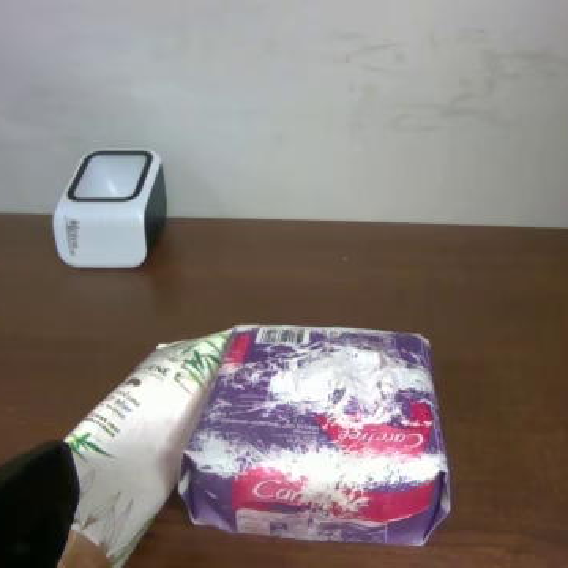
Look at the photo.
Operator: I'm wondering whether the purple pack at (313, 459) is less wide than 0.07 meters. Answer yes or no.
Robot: no
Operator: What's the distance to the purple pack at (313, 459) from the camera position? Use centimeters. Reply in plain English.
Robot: The purple pack at (313, 459) lies at roughly 24.1 centimeters from the camera.
